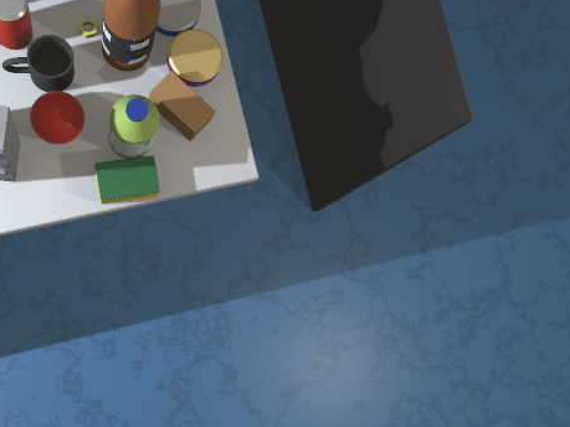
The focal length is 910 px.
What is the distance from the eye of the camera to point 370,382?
214.7 cm

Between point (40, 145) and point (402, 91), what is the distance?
1.905 feet

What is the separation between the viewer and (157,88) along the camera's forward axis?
4.459ft

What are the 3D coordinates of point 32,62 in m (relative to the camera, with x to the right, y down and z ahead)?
(-0.378, -0.227, 1.375)

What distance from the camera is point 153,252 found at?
208.4 centimetres

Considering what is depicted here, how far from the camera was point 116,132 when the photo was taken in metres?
1.278

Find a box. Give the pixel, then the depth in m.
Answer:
(181, 106), 1.363 m

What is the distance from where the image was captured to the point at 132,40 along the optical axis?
1.272m

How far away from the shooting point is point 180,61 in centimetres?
140.0

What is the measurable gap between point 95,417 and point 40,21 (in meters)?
0.958

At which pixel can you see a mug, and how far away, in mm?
(46,62), 1387 mm

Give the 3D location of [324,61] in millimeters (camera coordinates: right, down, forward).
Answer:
(80, -308, 1844)

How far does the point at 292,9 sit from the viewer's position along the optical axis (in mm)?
1978

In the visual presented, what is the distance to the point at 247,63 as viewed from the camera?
2195mm
